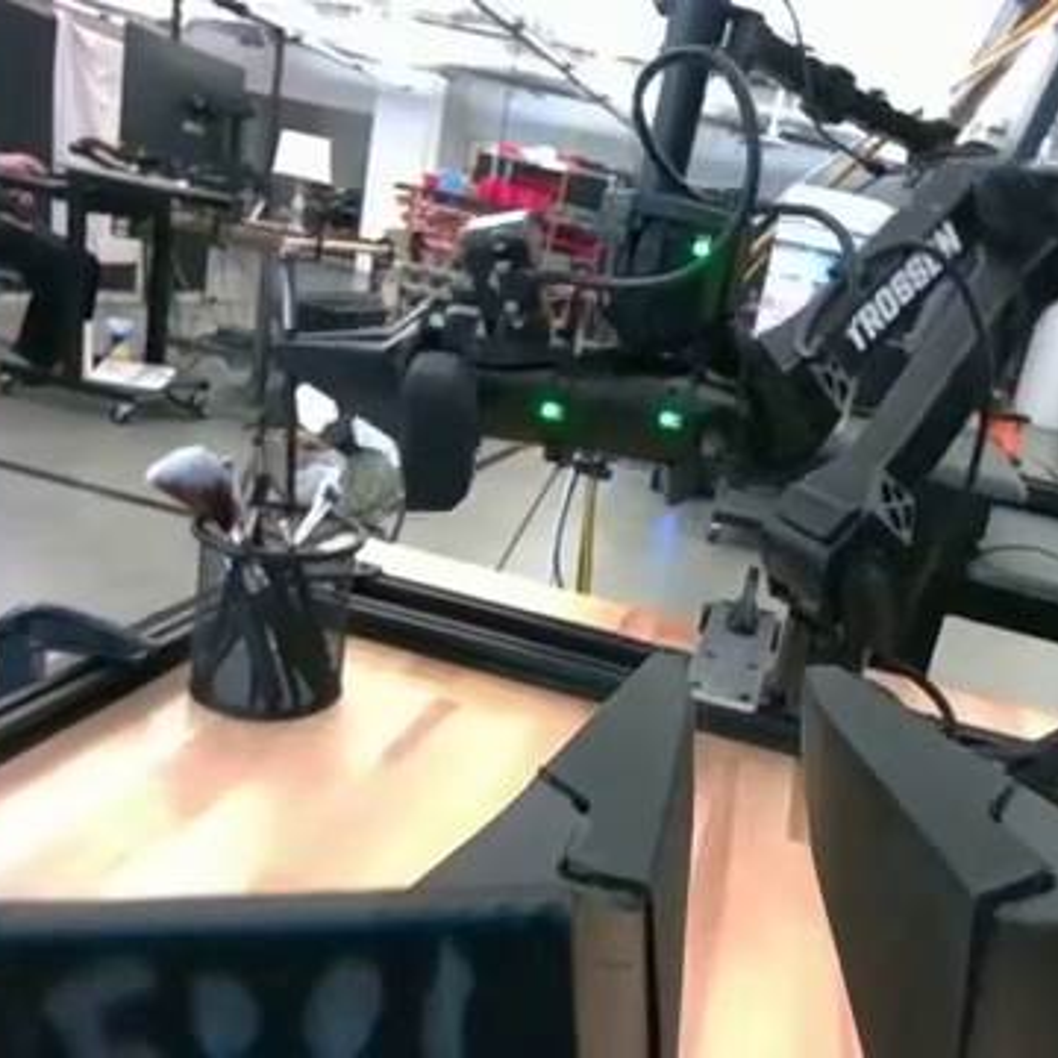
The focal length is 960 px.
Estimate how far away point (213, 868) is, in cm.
40.0
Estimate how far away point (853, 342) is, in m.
0.542
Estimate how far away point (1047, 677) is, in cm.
89.8
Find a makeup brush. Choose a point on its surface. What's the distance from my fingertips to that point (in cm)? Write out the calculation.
Where the fingertips would meet: at (761, 703), depth ~ 11.0 cm
Makeup brush: at (189, 474), depth ~ 47.9 cm
Ahead = object depth - fingertip depth = 47.9 - 11.0 = 36.9 cm
Right of the fingertips ~ -25.4 cm
Down from the fingertips ~ -5.1 cm
Total distance = sqrt(ahead**2 + right**2 + down**2) = sqrt(36.9**2 + (-25.4)**2 + (-5.1)**2) = 45.1 cm
